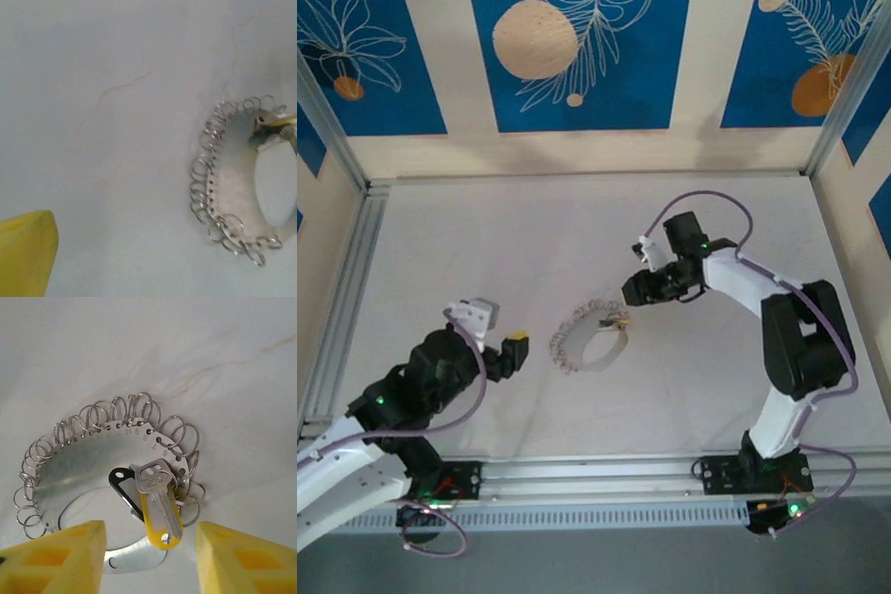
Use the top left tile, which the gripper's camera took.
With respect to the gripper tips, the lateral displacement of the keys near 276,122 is 0.117 m right.
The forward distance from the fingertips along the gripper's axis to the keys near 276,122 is 0.243 m.
